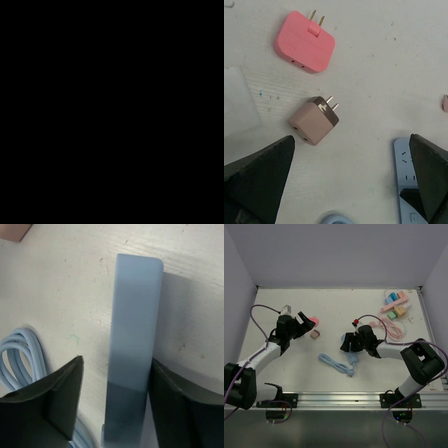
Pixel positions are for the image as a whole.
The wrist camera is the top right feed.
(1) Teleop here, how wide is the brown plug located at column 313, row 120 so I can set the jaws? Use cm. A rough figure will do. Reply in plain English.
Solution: To grasp the brown plug located at column 313, row 120, the gripper must open about 5 centimetres.
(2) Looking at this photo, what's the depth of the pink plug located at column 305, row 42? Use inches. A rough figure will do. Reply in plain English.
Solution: The pink plug located at column 305, row 42 sits 9 inches from the camera.
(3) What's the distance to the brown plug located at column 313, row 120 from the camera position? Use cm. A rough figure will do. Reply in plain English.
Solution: Relative to the camera, the brown plug located at column 313, row 120 sits at a depth of 22 centimetres.
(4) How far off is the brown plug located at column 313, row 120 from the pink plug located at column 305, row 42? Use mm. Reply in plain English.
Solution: The distance from the pink plug located at column 305, row 42 to the brown plug located at column 313, row 120 is 92 millimetres.
